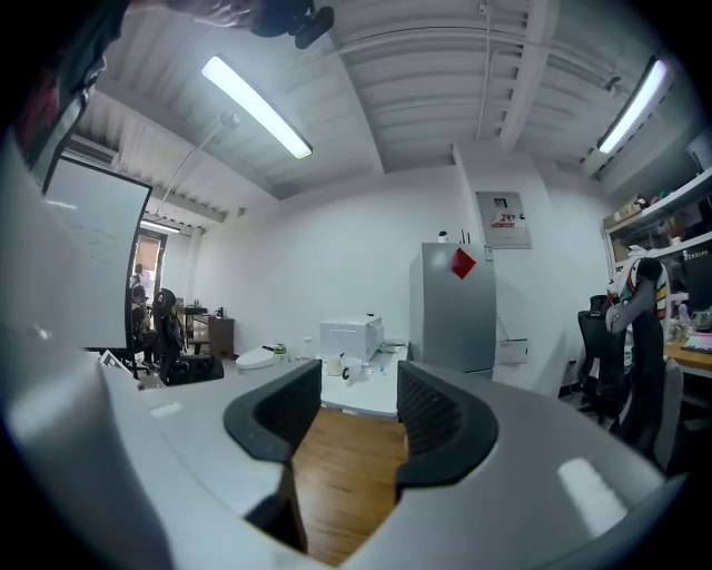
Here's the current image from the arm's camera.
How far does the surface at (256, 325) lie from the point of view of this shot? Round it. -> 2.2 metres
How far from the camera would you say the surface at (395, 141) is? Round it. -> 1.6 metres
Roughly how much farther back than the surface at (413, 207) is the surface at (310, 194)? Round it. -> 0.5 metres
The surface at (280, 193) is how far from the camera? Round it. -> 2.3 metres
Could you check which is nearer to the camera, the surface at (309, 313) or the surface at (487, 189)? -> The surface at (487, 189)
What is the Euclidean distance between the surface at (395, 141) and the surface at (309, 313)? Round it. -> 2.2 metres
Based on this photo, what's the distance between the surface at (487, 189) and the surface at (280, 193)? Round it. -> 2.7 metres
